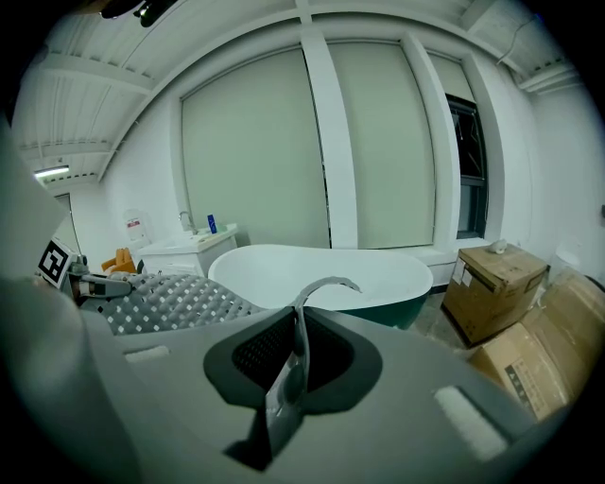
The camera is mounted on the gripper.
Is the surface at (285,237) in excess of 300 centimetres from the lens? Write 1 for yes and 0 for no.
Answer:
0
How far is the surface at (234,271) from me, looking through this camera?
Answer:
81.9 centimetres
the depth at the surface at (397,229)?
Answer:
105.2 centimetres
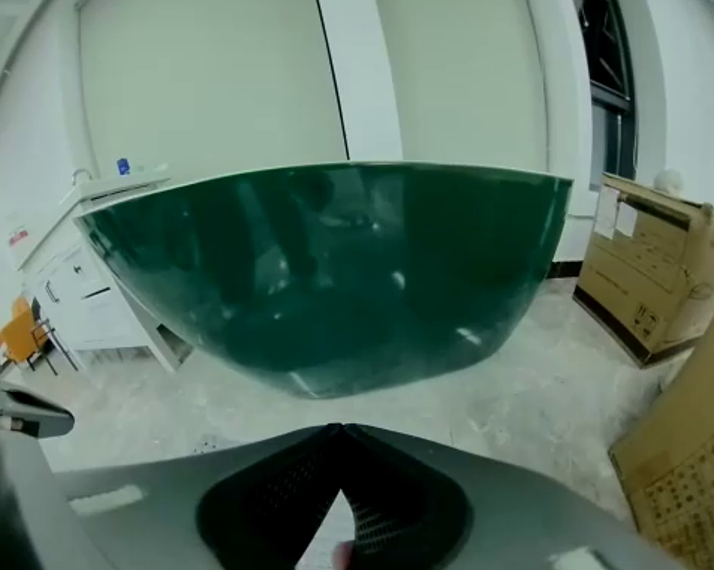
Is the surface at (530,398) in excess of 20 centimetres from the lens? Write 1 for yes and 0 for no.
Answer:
1
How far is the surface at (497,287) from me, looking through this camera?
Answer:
41.3 centimetres
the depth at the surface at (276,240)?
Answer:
29.4 centimetres
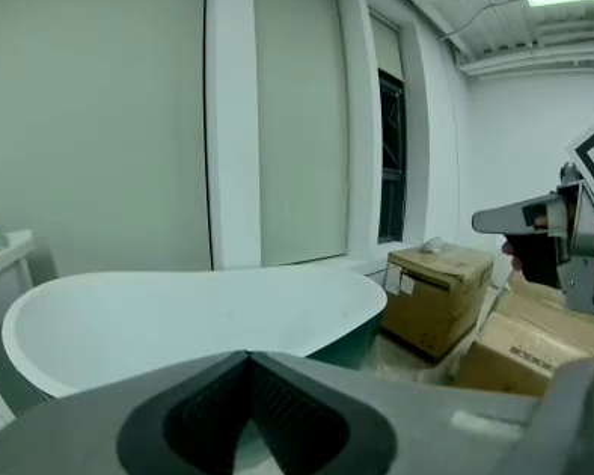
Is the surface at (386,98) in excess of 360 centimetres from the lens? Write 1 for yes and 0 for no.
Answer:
0
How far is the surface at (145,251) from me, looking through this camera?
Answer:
92.8 centimetres
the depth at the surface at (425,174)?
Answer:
189.4 centimetres
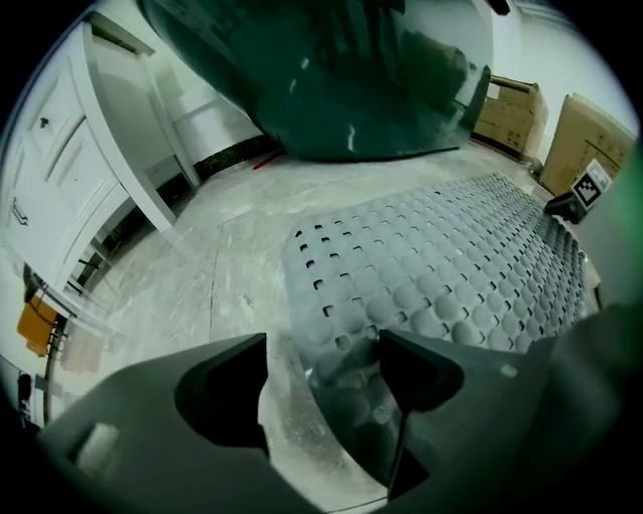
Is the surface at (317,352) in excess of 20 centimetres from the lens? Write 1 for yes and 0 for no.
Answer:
0
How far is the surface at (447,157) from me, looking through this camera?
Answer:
35.9 centimetres
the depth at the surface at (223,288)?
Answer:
15.9 centimetres
